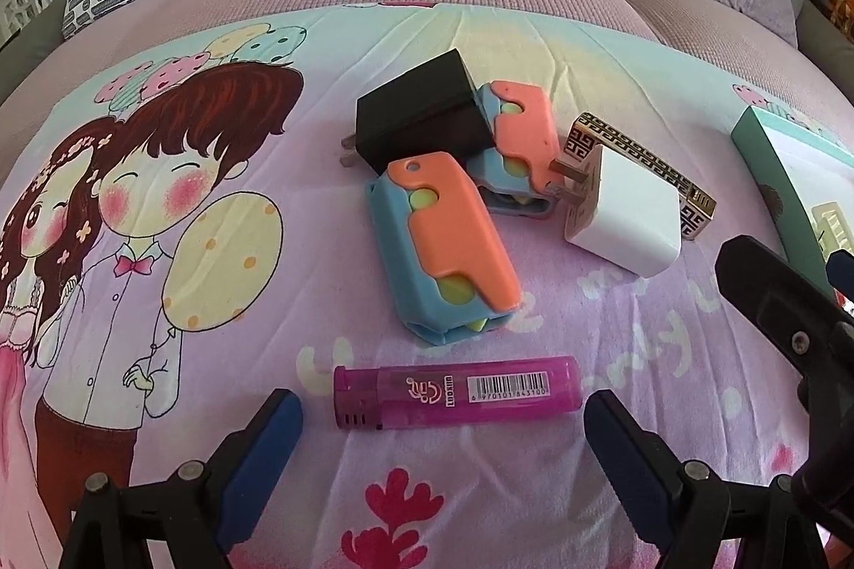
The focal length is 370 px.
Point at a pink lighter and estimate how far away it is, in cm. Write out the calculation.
Location: (440, 395)
Edge pixels: (456, 364), (459, 424)
Size in the image = sqrt((459 - 456)**2 + (424 - 364)**2) = 60 px
Actual size ~ 1.9 cm
Distance = focal length * actual size / size in the image = 370 * 1.9 / 60 = 11.7 cm
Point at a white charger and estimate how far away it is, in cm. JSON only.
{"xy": [625, 212], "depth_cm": 12.1}
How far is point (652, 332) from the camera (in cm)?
13.1
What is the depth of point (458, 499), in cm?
10.3
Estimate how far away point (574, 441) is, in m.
0.113
